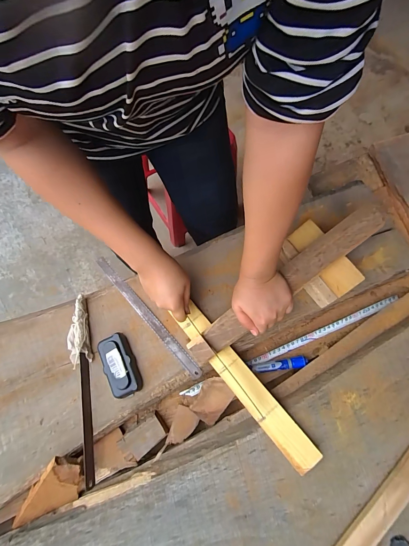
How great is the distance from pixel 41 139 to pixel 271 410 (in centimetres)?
51.0

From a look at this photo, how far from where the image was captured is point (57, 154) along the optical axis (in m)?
0.35

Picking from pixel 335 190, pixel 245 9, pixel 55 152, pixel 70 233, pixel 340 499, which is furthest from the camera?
pixel 70 233

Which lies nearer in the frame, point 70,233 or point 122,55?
point 122,55

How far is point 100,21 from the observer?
169 millimetres

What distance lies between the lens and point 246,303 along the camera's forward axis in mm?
446

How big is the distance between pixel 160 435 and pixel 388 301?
505 mm

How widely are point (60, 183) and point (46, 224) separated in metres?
1.12

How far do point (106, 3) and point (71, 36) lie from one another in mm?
30

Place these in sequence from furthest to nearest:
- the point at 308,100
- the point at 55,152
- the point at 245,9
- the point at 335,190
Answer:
1. the point at 335,190
2. the point at 55,152
3. the point at 308,100
4. the point at 245,9

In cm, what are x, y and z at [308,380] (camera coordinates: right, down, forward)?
(18.8, 19.4, 50.1)

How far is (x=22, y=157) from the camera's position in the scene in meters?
0.33

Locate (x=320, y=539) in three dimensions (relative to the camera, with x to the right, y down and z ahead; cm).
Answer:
(17.6, 40.5, 42.1)

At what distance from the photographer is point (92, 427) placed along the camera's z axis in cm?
45.9

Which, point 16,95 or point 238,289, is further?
point 238,289

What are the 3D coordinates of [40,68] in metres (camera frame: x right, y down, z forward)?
(-0.112, -0.139, 0.188)

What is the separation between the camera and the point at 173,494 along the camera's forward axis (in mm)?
436

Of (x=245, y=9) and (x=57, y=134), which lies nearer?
(x=245, y=9)

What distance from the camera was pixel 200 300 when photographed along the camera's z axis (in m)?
0.53

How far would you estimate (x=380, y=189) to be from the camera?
0.64 m

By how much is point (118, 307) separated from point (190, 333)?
14.9cm

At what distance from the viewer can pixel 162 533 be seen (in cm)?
42.4

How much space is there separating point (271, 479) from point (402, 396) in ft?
0.86
